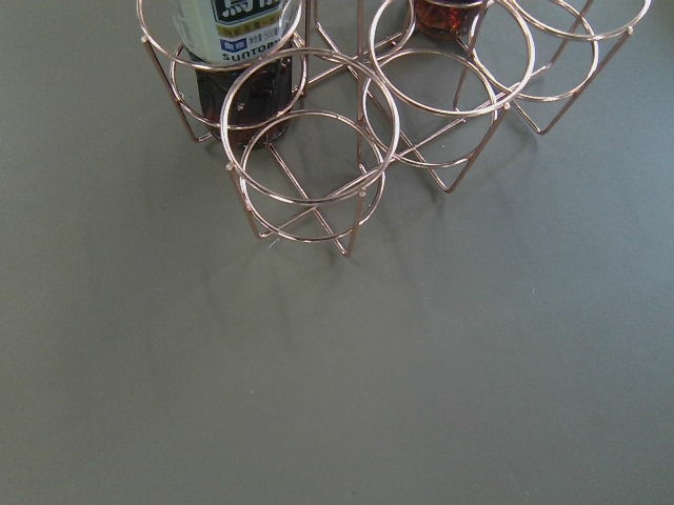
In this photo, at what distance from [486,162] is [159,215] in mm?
243

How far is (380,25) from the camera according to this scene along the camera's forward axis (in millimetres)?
399

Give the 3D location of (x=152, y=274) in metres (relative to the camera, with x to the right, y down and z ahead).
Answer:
(-0.127, 0.013, 0.337)

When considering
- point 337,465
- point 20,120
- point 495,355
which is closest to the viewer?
point 337,465

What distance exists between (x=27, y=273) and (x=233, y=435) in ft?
0.587

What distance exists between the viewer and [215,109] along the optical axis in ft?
1.041

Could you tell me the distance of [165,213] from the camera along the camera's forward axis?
1.144 ft

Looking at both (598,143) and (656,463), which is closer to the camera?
(656,463)

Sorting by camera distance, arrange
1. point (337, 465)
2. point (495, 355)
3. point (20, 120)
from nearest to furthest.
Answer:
point (337, 465)
point (495, 355)
point (20, 120)

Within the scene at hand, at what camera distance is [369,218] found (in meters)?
0.354

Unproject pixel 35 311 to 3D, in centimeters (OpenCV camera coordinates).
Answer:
(-20.2, 3.8, 32.6)

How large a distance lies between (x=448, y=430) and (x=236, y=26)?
265 millimetres

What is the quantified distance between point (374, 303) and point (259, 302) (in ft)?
0.258

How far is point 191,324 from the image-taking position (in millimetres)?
328

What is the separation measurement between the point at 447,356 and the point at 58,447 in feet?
0.835

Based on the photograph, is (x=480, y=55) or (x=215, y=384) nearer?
(x=215, y=384)

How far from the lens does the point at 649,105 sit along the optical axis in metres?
0.388

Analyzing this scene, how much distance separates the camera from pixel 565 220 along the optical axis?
0.358m

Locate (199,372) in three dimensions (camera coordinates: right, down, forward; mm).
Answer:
(-90, 77, 320)

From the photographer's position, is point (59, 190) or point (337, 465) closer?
point (337, 465)

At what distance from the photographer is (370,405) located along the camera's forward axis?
31.9cm

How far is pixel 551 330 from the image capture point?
336mm

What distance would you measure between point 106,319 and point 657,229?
0.395 m
